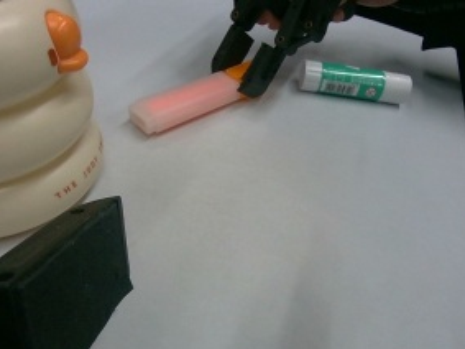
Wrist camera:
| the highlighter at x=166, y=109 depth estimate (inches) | 9.3 |
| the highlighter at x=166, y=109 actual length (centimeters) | 8.4 |
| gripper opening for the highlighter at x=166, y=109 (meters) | 0.024 |
